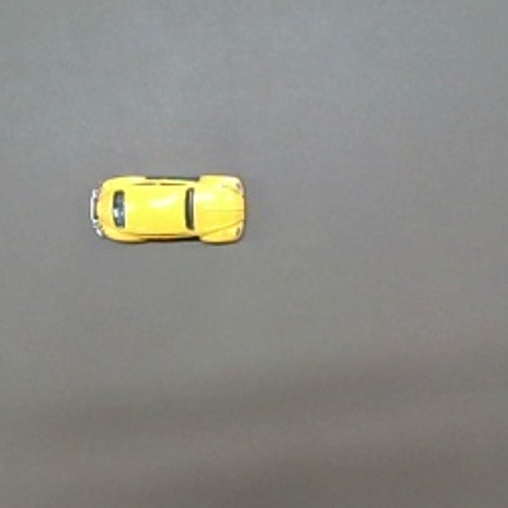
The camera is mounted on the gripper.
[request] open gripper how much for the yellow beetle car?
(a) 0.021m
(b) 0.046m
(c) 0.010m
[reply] (b)
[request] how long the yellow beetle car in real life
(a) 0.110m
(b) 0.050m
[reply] (a)
